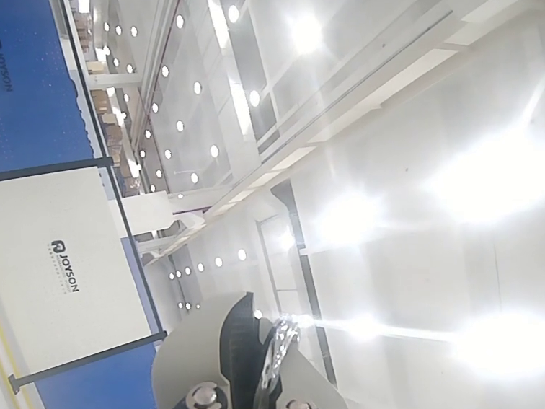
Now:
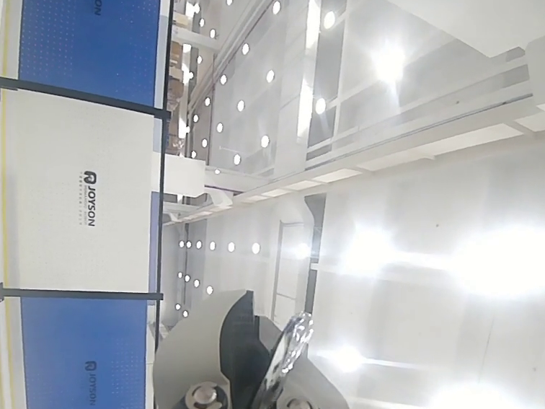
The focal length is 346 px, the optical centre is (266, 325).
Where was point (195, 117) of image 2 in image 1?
[141, 153]
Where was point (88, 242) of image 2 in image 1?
[78, 307]
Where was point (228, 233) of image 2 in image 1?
[211, 250]
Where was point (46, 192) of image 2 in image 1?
[24, 274]
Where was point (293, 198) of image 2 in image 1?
[260, 195]
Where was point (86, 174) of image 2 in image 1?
[54, 245]
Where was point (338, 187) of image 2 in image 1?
[298, 168]
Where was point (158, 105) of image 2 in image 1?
[99, 155]
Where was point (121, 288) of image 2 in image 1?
[125, 339]
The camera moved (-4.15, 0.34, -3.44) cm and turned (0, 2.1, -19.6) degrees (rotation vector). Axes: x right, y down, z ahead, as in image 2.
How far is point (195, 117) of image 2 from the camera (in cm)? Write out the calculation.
Match in image 1: (141, 153)
Lens distortion: small
Without the rotation = (141, 153) rotated by (0, -2.1, 19.6) degrees = (193, 117)
Disparity in x = 193 - 195 = -2 px, too small to triangulate
Depth ≈ 706.2 cm
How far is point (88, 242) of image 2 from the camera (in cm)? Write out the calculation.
Match in image 1: (78, 307)
Lens distortion: small
Without the rotation = (78, 307) rotated by (0, -2.1, 19.6) degrees = (79, 241)
Disparity in x = 79 - 88 = -9 px, too small to triangulate
Depth ≈ 268.5 cm
